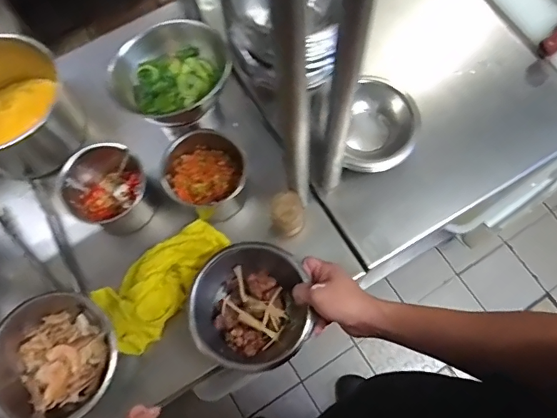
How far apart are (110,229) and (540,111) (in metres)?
0.722

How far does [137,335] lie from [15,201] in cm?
31.4

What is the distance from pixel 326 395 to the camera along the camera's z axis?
1.393 meters

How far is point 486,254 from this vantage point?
4.870 ft

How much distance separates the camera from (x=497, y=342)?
1.606 ft

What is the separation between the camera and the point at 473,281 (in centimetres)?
147.4

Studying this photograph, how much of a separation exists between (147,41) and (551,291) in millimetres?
1398

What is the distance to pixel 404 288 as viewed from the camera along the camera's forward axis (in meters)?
1.465

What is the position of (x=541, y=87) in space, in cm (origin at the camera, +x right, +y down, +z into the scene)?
(43.4, -20.0, 76.9)

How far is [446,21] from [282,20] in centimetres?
68.1

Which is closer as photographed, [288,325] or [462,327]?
[462,327]

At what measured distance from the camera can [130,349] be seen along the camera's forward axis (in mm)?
654

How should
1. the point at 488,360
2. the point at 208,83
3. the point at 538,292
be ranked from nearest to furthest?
1. the point at 488,360
2. the point at 208,83
3. the point at 538,292

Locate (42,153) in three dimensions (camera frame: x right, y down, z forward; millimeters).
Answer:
(-375, -87, 761)

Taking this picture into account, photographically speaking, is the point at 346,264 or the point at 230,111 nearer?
the point at 346,264

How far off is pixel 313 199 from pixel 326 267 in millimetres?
146

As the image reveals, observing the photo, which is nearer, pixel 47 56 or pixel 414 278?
pixel 47 56

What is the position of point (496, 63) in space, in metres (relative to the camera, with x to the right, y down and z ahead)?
(0.367, -0.245, 0.787)

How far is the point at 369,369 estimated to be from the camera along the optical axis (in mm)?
1374

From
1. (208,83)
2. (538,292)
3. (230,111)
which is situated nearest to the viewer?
(208,83)

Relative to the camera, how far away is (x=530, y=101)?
30.61 inches

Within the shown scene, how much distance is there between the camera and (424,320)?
20.82 inches

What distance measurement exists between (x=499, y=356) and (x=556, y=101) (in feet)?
1.587
